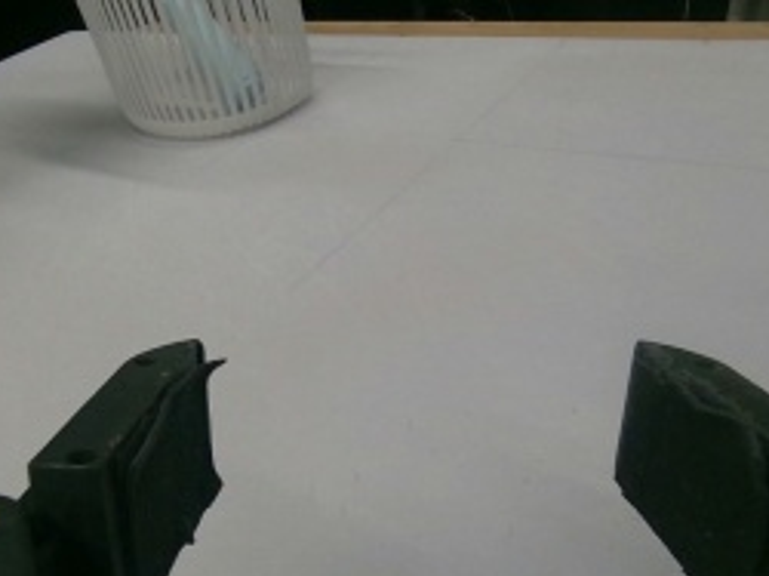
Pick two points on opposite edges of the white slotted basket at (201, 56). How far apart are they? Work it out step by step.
Physical size ≈ 11.5 cm
Edges: (106, 69), (309, 69)
Apparent size = 309 - 106 = 203 px
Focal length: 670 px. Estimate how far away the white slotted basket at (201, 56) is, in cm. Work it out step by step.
Depth = focal length * physical size / apparent size = 670 * 11.5 / 203 = 38.0 cm
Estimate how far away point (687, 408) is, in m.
0.085
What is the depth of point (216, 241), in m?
0.288
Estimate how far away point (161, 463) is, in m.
0.077
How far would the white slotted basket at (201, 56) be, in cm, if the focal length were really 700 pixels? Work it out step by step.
Depth = focal length * physical size / apparent size = 700 * 11.5 / 203 = 39.7 cm
